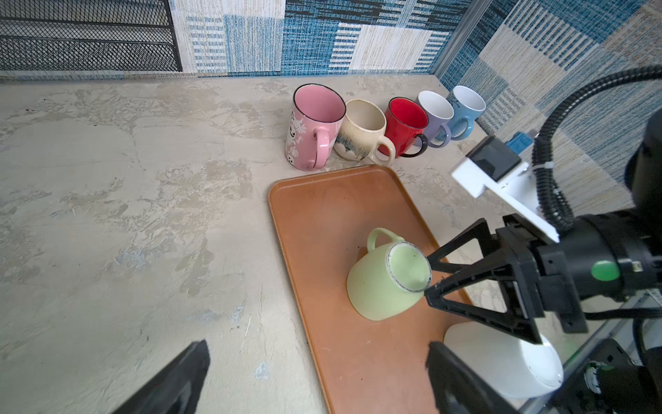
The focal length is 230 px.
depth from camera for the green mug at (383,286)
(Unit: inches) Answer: It's 11 inches away.
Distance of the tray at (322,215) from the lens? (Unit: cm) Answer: The tray at (322,215) sits about 40 centimeters away.
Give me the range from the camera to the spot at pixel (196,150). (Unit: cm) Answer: I'd estimate 41 centimeters.
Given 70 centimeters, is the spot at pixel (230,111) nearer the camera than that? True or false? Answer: True.
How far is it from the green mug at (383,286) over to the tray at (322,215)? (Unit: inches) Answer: Approximately 6 inches.
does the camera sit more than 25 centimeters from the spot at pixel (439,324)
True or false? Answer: True.
